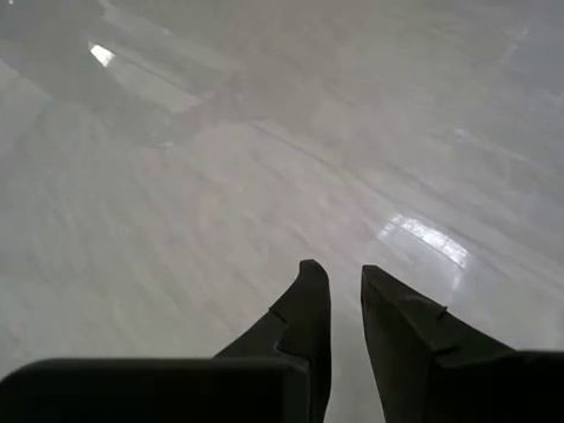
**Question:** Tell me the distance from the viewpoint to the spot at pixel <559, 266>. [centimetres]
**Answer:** Maybe 12.3 cm.

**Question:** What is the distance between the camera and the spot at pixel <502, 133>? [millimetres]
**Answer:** Roughly 146 mm from the viewpoint.

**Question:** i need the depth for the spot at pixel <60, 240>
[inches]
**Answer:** Its depth is about 8.5 in.

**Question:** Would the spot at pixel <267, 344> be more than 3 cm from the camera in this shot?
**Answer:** Yes.

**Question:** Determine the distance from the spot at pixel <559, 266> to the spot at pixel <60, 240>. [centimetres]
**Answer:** I get 23.6 cm.

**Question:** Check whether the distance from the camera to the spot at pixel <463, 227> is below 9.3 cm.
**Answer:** No.

